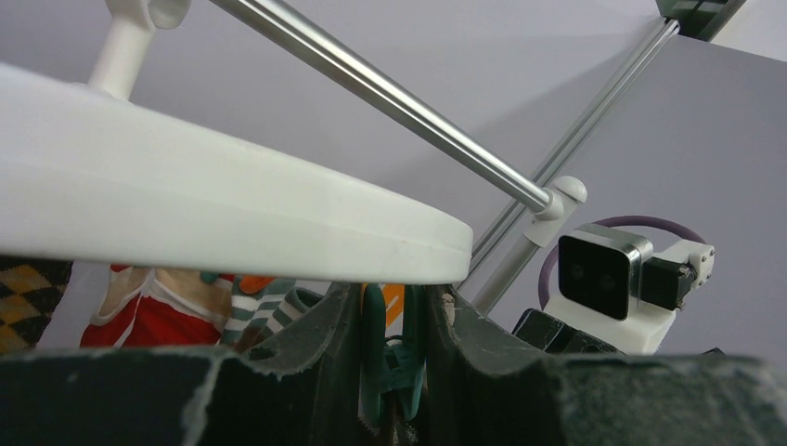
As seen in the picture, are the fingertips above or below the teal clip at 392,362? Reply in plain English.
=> In the picture, the fingertips are above the teal clip at 392,362.
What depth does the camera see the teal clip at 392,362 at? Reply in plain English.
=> 4.8 inches, roughly.
